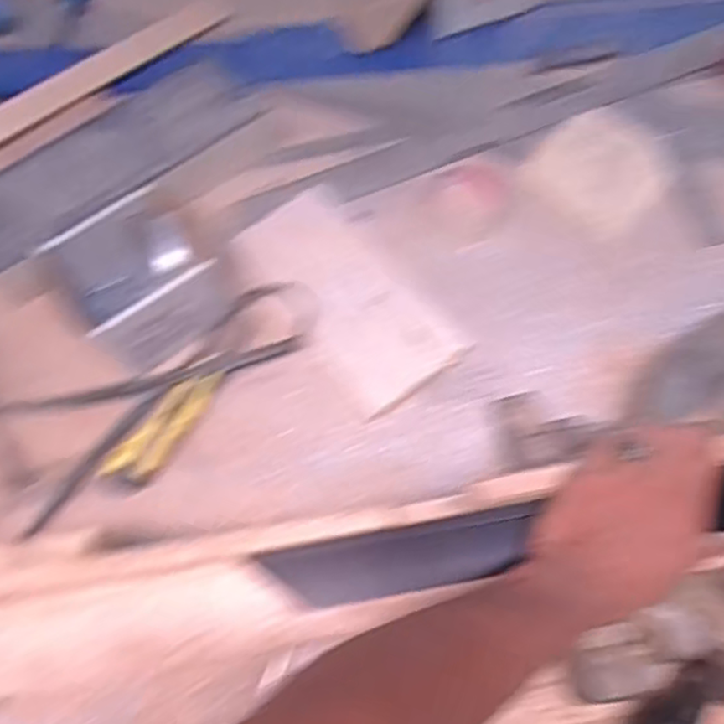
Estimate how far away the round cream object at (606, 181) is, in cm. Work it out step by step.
Edge pixels: (553, 128), (657, 204)
True size ≈ 14.2 cm
Size in pixels = √((657 - 553)² + (204 - 128)²) = 129 px
Focal length ≈ 670 px
Distance = focal length · true size / size in pixels = 670 · 14.2 / 129 = 73.8 cm
